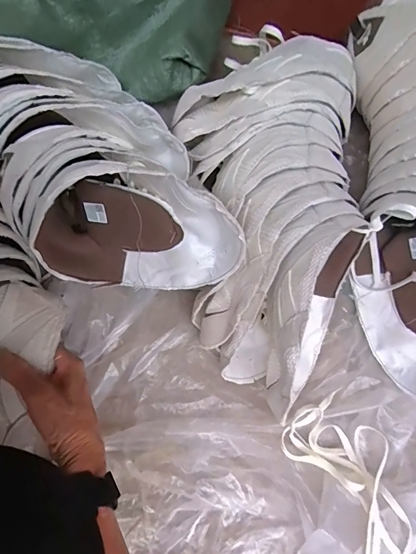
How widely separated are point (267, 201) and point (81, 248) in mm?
236

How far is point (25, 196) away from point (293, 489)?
0.44m

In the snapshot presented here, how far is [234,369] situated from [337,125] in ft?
1.08

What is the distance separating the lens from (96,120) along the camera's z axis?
1.422ft

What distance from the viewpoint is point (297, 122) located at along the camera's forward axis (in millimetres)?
432

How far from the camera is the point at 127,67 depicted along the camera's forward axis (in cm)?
57.3

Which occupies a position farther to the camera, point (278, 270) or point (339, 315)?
point (339, 315)

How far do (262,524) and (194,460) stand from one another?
0.11 metres

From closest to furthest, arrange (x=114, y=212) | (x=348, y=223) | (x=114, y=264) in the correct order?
(x=348, y=223) → (x=114, y=212) → (x=114, y=264)

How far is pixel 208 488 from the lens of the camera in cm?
45.3

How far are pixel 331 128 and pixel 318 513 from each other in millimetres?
436

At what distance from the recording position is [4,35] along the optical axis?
467 mm

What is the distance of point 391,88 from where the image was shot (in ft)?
1.51

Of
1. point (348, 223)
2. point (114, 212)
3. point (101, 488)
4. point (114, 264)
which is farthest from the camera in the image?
point (114, 264)

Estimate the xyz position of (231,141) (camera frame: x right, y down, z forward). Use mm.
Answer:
(28, -159, 442)

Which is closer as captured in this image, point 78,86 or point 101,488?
point 101,488

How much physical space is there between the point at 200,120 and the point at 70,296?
29.0 cm

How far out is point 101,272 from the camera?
1.585ft

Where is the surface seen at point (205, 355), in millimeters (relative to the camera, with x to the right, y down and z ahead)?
(-3, 103, 495)

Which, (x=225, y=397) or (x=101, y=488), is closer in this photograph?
(x=101, y=488)

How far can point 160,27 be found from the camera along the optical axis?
537 mm

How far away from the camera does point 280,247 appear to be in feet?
1.29

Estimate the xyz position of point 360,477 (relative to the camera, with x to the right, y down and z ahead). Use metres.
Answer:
(0.175, 0.230, 0.431)
